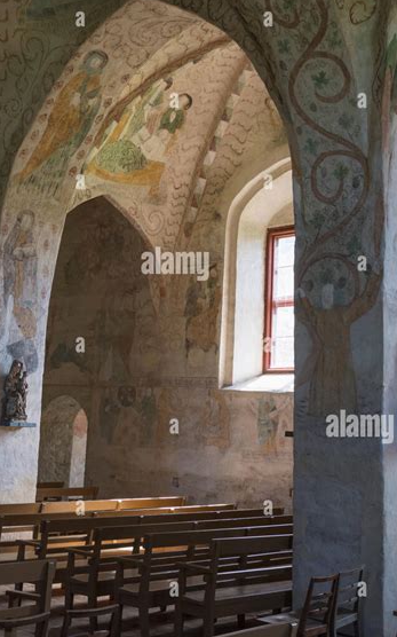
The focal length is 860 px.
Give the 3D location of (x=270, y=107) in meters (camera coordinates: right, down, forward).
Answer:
(1.31, -3.82, 15.47)

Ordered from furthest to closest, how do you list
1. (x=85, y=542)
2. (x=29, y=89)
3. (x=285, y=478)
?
1. (x=285, y=478)
2. (x=29, y=89)
3. (x=85, y=542)

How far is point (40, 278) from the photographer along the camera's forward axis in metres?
13.1

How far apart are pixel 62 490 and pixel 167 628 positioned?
6.22 metres

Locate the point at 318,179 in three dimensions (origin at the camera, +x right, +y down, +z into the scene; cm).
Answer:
(120, -139, 855)

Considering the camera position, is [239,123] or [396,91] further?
[239,123]

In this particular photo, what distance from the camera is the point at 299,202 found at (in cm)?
871

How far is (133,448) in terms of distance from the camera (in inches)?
682

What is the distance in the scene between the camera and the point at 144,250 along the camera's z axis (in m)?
17.4

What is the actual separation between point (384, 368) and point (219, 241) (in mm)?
8686

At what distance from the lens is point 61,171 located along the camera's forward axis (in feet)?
42.2

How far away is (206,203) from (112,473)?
5850 mm

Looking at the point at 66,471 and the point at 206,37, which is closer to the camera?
the point at 206,37

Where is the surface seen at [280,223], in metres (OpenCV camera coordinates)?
(1.56, -1.79, 16.30)

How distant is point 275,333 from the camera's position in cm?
1606

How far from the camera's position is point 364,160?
325 inches

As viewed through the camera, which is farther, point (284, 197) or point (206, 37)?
point (284, 197)

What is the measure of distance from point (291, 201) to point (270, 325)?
2380 millimetres

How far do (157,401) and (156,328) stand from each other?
4.79 ft

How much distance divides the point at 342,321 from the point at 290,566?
8.10 feet

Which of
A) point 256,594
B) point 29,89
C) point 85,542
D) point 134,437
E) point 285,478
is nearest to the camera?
point 256,594

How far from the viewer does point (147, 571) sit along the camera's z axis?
25.0 ft

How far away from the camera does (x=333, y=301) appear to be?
27.3ft
